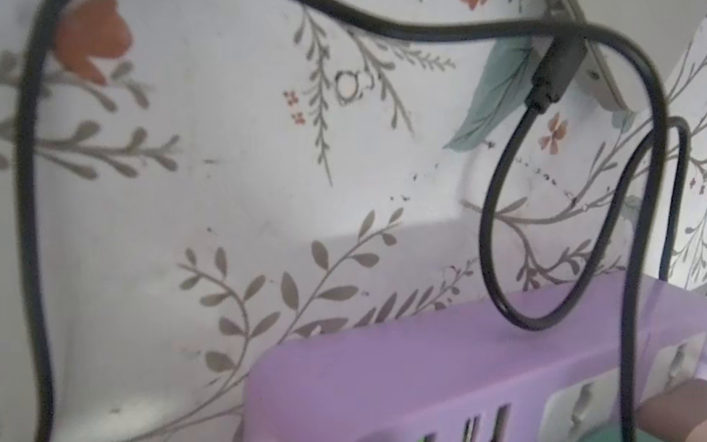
Operator: Compute the depth of the strip @ [438, 386] in camera coordinates. (Unit: cm)
Robot: 9.2 centimetres
Operator: Depth reading at the spot at pixel [102, 58] in cm?
Robot: 7.2 centimetres
Operator: Which lies at the greater depth: the spot at pixel [536, 353] or the spot at pixel [183, 228]?
Robot: The spot at pixel [536, 353]
Operator: I want the depth gap: how far behind the spot at pixel [118, 46] is the spot at pixel [439, 74] in cm?
Robot: 3.0 centimetres
Operator: In the actual world, the spot at pixel [363, 185] is how far from the strip @ [438, 386] in cm?
Robot: 4.0 centimetres
Operator: farther from camera: the spot at pixel [363, 185] or the spot at pixel [3, 380]?
Robot: The spot at pixel [363, 185]
